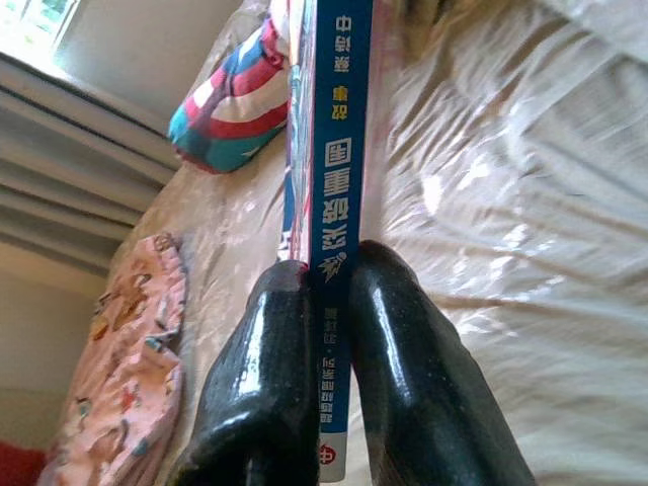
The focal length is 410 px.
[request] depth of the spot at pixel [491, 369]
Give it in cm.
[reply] about 35.9 centimetres
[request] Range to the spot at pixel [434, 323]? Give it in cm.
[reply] about 6.8 centimetres
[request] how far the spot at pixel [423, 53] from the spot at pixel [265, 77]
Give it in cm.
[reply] about 32.2 centimetres
